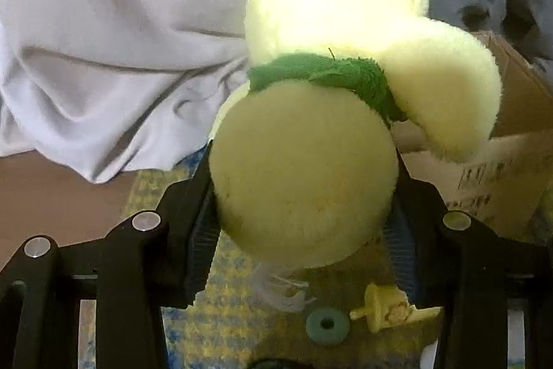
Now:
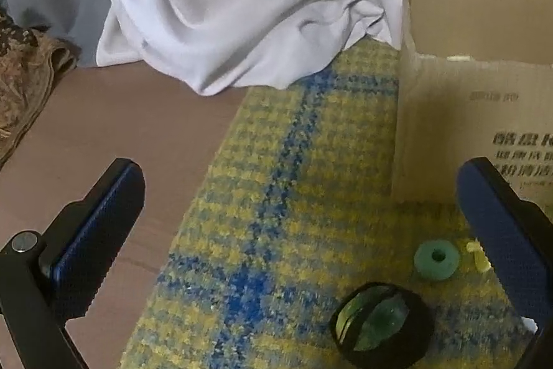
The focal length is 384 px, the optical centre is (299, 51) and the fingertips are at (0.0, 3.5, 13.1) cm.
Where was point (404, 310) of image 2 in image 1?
out of view
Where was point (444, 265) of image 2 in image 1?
[334, 332]
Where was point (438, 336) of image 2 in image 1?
out of view
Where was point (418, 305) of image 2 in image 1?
out of view
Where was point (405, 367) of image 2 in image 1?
out of view
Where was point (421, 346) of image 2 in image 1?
out of view
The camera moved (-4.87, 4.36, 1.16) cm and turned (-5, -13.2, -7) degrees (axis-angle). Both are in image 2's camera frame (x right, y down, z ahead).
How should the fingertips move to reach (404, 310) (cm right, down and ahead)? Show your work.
Same point in image 1: out of view, so can't triangulate
Depth by eye ≈ 17.8 cm
Right of the camera ≈ 6.1 cm
Down from the camera ≈ 14.9 cm
Offset = (right, down, depth) − fingertips = (6.1, 14.9, 17.8) − (0.0, 3.5, 13.1) = (6.1, 11.4, 4.7) cm
Between the fingers? no
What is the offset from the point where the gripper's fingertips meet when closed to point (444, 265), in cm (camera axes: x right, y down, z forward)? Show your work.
Same point in image 1: (334, 332)
Lens distortion: too large to triangulate
Depth by eye ≈ 23.7 cm
Right of the camera ≈ 10.7 cm
Down from the camera ≈ 15.9 cm
Offset = (right, down, depth) − fingertips = (10.7, 15.9, 23.7) − (0.0, 3.5, 13.1) = (10.7, 12.4, 10.6) cm
Between the fingers? no
